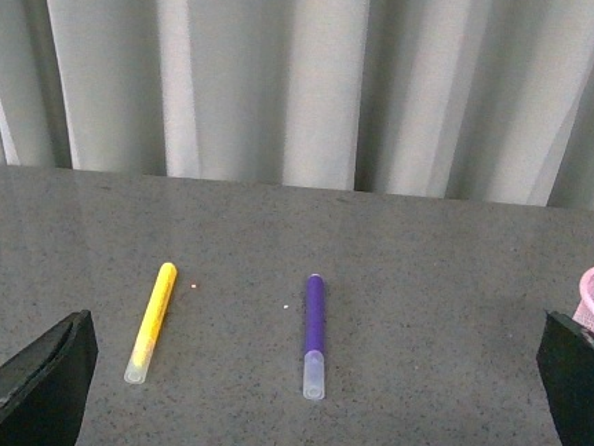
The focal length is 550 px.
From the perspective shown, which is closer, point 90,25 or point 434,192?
point 90,25

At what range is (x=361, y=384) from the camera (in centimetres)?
41.8

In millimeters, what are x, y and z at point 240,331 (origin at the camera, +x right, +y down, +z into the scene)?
(-47, 90, 455)

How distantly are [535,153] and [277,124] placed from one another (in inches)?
11.92

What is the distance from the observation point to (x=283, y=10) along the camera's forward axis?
23.11 inches

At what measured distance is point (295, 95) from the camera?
62.5cm

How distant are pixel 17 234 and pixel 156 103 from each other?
0.227 m

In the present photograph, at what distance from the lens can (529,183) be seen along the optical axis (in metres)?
0.675

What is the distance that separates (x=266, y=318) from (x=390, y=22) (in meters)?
0.354

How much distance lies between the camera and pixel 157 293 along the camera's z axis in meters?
0.467

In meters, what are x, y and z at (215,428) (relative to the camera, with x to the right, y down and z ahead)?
(-0.056, 0.140, 0.372)

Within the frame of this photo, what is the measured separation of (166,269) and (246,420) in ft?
0.563

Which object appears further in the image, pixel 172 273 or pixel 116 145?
pixel 116 145

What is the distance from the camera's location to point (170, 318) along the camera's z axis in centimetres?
46.1

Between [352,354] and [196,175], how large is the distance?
12.90 inches

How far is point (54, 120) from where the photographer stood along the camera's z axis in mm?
676

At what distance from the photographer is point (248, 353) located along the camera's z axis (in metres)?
0.435

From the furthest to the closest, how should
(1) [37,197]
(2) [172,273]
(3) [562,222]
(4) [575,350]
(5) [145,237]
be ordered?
(3) [562,222] → (1) [37,197] → (5) [145,237] → (2) [172,273] → (4) [575,350]

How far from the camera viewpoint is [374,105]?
657mm

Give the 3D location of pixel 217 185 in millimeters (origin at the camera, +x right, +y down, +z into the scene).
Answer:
(-99, -47, 672)

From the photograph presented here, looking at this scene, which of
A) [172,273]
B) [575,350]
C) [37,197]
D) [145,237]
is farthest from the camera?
[37,197]

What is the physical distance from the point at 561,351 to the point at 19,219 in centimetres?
58.5
